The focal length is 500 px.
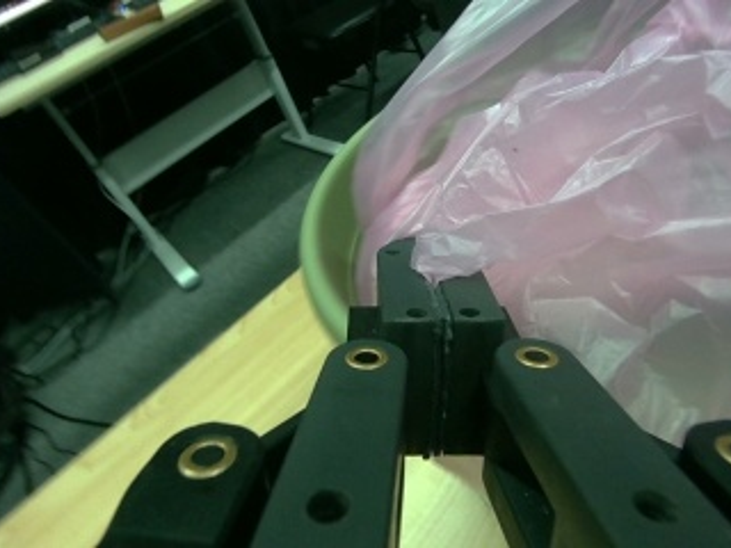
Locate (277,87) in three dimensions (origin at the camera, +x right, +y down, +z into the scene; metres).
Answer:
(-0.344, -0.732, 1.949)

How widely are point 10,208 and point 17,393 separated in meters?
0.53

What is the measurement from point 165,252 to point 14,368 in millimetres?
585

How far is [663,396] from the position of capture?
0.307ft

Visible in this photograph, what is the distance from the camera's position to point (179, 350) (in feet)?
4.81

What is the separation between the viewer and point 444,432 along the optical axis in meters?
0.09

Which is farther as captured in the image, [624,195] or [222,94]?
[222,94]

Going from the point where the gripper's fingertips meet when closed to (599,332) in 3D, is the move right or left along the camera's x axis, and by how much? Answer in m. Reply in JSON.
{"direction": "right", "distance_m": 0.033}

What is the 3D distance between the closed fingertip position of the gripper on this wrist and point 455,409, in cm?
3.1

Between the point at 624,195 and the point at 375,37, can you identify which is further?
the point at 375,37

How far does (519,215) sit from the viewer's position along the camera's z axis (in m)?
0.10

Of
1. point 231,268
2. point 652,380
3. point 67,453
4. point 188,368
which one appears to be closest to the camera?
point 652,380

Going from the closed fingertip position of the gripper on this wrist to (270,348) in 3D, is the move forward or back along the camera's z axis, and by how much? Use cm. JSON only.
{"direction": "forward", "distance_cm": 33.1}

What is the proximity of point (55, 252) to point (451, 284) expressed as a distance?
162.5 centimetres

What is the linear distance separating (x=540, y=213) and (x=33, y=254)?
1.68 metres

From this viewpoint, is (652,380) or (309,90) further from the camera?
(309,90)

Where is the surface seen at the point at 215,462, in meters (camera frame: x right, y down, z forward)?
(-0.018, 0.023, 0.061)

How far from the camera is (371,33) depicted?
182.1 cm

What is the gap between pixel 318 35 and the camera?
1.76 m

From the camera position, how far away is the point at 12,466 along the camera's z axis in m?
1.32

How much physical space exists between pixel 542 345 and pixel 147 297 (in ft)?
5.90

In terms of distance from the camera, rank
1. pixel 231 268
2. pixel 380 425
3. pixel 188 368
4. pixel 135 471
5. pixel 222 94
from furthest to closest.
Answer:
pixel 222 94
pixel 231 268
pixel 188 368
pixel 135 471
pixel 380 425

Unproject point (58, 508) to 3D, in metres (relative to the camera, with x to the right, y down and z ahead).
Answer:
(-0.242, 0.185, 0.394)

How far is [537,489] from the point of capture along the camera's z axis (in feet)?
0.23

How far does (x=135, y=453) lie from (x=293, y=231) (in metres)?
1.33

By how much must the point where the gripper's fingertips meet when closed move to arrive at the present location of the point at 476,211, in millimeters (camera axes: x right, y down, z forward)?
(12, -21, 4)

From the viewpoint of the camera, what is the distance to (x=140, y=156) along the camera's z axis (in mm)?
1765
